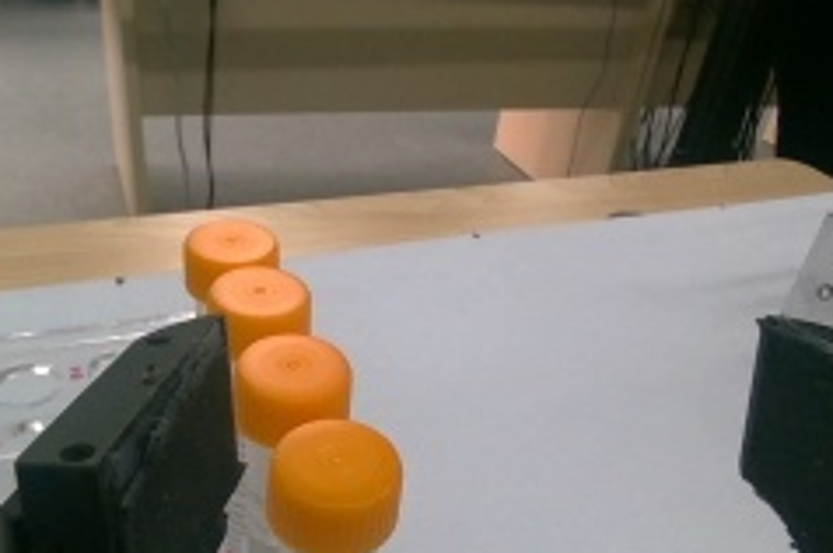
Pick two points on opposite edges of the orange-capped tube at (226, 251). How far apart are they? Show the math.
Actual size: about 2.0 cm
Edges: (186, 272), (267, 230)
Size in the image = sqrt((267 - 186)^2 + (272 - 230)^2) = 91 px
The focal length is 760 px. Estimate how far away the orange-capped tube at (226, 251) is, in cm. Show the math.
Depth = focal length * actual size / size in the image = 760 * 2.0 / 91 = 16.7 cm
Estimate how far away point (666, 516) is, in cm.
28.5
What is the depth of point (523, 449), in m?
0.306
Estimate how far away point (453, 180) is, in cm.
220.5
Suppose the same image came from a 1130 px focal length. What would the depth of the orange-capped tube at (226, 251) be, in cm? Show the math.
Depth = focal length * actual size / size in the image = 1130 * 2.0 / 91 = 24.8 cm
